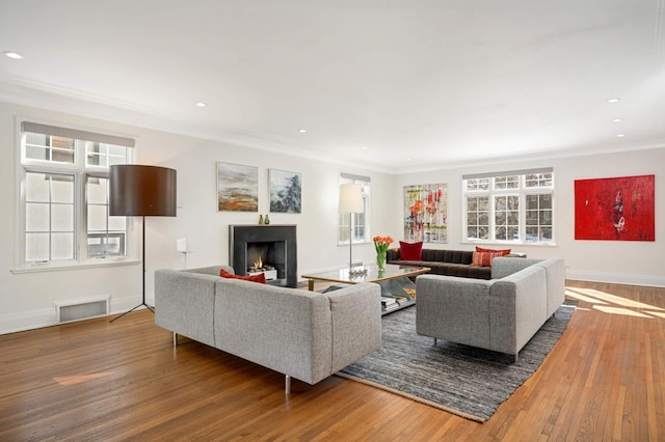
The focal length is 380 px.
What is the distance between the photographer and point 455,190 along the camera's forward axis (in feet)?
28.3

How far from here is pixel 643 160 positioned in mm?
6512

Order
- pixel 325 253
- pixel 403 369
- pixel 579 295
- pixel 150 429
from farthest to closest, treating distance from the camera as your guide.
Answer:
pixel 325 253, pixel 579 295, pixel 403 369, pixel 150 429

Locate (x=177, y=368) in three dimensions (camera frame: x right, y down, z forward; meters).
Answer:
(-1.20, 1.14, 2.91)

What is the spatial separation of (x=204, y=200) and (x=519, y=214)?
246 inches

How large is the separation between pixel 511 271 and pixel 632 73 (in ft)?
7.66

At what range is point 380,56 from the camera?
3.16 meters

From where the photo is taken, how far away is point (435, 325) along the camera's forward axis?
3.27 m

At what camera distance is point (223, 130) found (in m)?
5.58

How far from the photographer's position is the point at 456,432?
2.03 metres

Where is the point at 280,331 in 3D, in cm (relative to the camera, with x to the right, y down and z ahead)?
(-34, 72, 246)

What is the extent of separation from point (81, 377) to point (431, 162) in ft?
24.4

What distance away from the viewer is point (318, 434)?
6.57ft

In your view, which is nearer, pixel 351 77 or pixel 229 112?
pixel 351 77

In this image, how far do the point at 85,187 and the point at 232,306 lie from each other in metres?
2.87

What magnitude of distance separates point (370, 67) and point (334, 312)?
2.23 meters

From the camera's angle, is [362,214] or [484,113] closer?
[484,113]

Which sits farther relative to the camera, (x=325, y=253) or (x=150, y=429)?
(x=325, y=253)

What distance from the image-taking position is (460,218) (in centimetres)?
855

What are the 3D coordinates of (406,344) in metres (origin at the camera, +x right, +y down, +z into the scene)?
(0.67, 1.13, 3.41)

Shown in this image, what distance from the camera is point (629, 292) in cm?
588

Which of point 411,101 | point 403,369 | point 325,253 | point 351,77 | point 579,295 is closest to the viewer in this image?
point 403,369

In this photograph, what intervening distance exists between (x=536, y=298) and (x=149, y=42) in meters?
3.90
